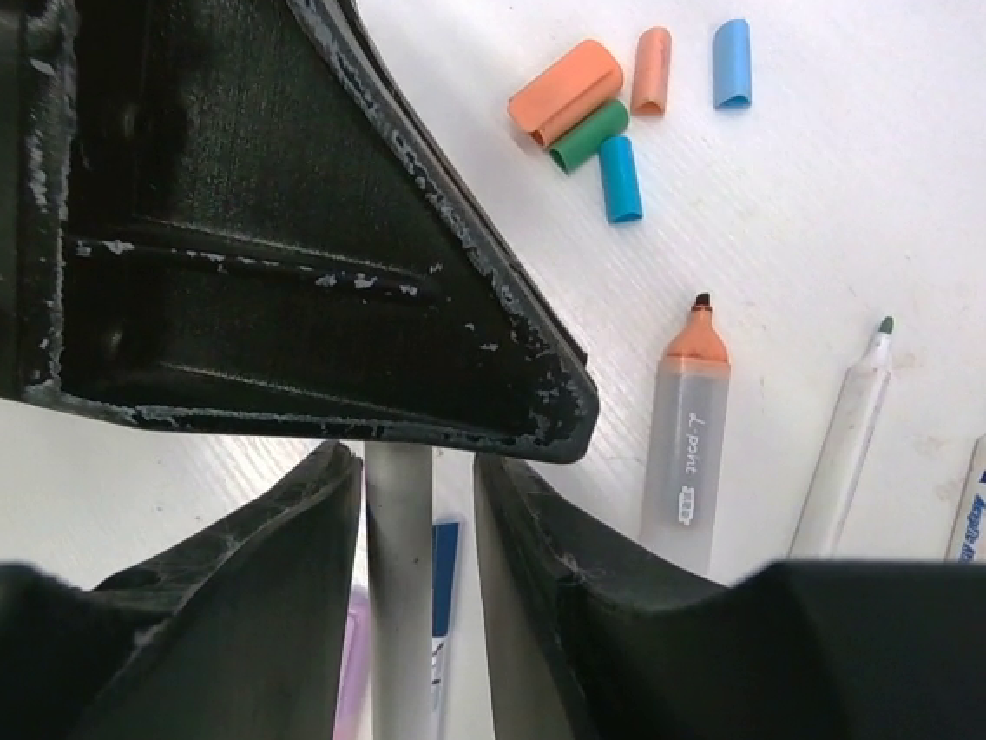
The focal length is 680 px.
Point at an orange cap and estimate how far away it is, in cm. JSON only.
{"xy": [582, 80], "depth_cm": 24.7}
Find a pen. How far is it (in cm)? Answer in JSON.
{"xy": [844, 449], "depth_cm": 23.4}
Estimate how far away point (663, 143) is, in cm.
25.8
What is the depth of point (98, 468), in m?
0.281
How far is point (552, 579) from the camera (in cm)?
7.4
